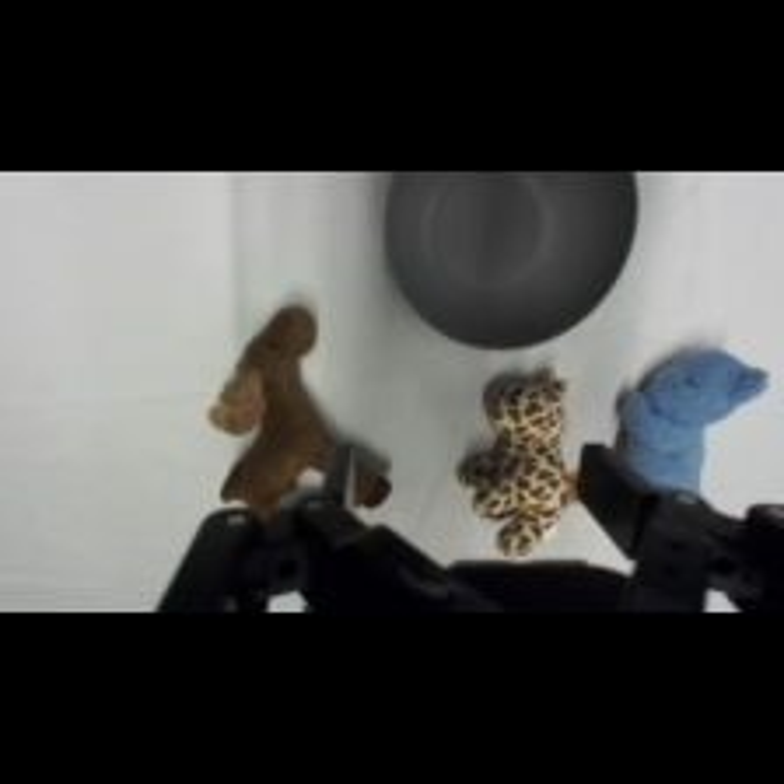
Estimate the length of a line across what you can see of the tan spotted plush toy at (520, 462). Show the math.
Physical size: about 9.7 cm
Edges: (456, 469), (560, 459)
Size in the image = sqrt((560 - 456)^2 + (469 - 459)^2) = 104 px
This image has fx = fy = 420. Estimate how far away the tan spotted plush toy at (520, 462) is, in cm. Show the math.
Depth = focal length * physical size / size in the image = 420 * 9.7 / 104 = 39.2 cm
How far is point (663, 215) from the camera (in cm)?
35.1
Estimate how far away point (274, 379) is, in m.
0.343
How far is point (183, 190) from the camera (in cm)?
34.7
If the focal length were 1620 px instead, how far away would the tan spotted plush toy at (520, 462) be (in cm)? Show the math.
Depth = focal length * physical size / size in the image = 1620 * 9.7 / 104 = 151.1 cm
